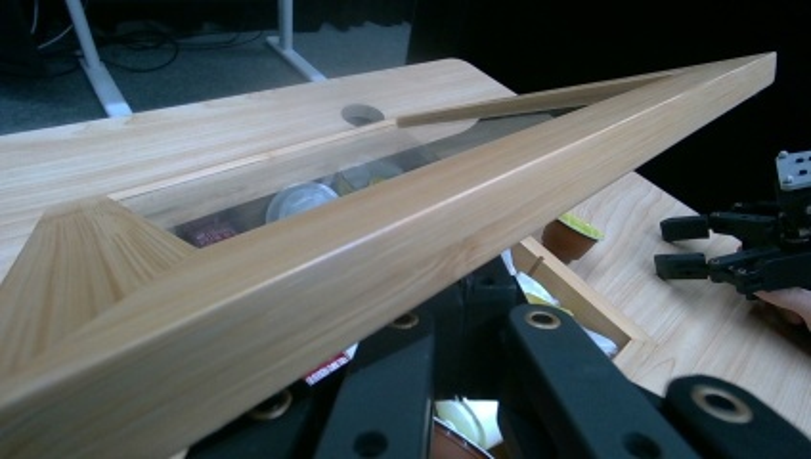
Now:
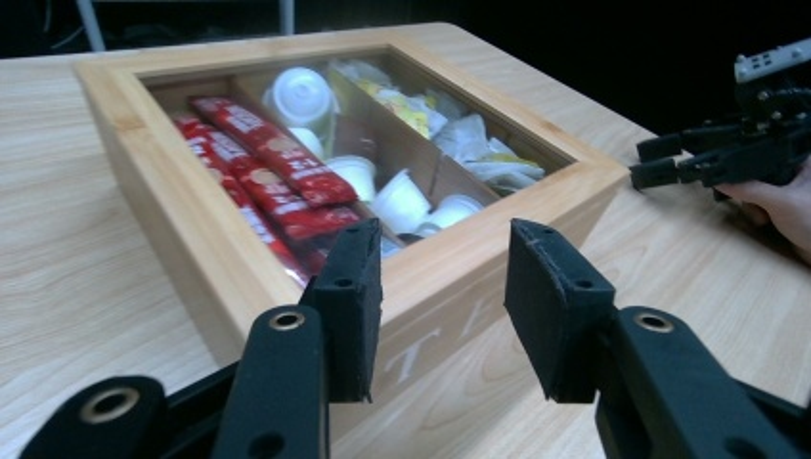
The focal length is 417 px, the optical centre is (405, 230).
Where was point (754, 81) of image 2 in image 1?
[801, 190]
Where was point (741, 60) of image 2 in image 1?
[783, 156]
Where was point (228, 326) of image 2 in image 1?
out of view
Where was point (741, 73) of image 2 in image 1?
[786, 180]
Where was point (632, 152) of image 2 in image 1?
[654, 226]
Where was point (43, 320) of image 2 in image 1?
out of view
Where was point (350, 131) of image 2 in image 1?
hidden
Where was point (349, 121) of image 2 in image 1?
hidden
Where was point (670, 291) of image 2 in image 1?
hidden
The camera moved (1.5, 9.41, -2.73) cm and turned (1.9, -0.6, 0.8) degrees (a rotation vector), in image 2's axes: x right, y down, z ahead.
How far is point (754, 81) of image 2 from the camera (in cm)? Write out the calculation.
In image 1: (801, 190)
Lens distortion: small
Without the rotation = (801, 190) rotated by (-1.9, 0.6, -0.8) degrees = (808, 198)
Parallax in y = 198 - 81 = 117 px
Pixels from centre = 198 - 230 = -32 px
Depth = (focal length * move down - pixels from centre * move ahead) / parallax = (417 * 9.41 - (-32) * (-2.73)) / 117 = (3923.97 - 87.36) / 117 = 3836.61 / 117 = 32.8 cm
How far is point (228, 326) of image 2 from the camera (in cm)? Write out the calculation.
In image 1: out of view, so can't triangulate
Estimated depth ~ 13.9 cm
